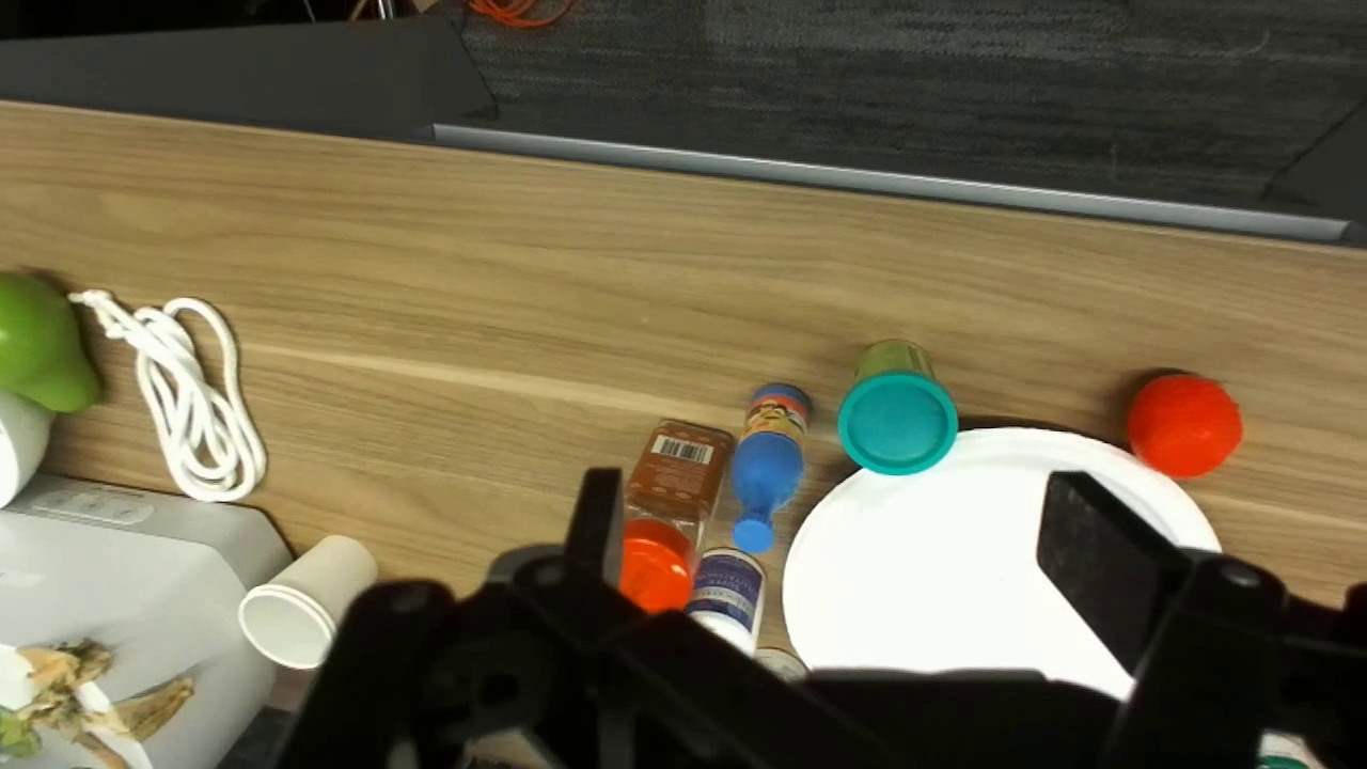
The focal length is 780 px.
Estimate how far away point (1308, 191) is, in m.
1.192
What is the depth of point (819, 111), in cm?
139.2
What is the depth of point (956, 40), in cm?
129.0
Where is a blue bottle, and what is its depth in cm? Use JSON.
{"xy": [766, 466], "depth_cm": 34.5}
